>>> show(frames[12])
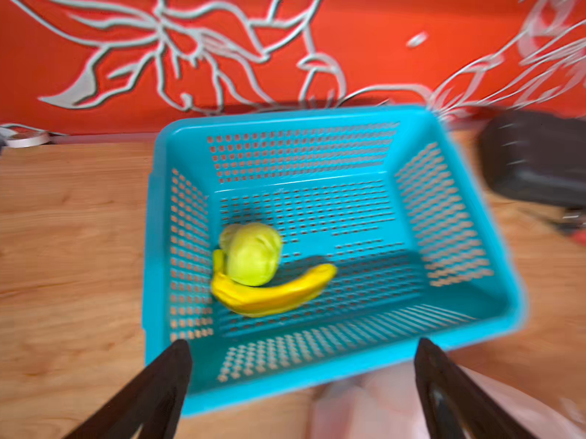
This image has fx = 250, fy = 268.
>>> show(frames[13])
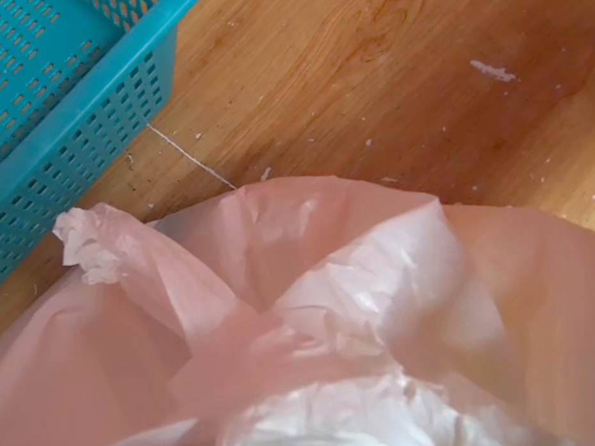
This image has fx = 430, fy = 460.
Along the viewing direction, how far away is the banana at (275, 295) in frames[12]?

29.2cm

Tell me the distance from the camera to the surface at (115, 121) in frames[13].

23.5cm

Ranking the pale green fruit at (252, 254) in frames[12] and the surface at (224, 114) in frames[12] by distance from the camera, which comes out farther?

the surface at (224, 114) in frames[12]

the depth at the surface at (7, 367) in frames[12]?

28.1cm

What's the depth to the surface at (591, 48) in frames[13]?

31.5cm

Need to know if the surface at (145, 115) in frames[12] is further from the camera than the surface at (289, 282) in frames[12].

yep

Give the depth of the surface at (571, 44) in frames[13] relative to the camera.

31.5cm

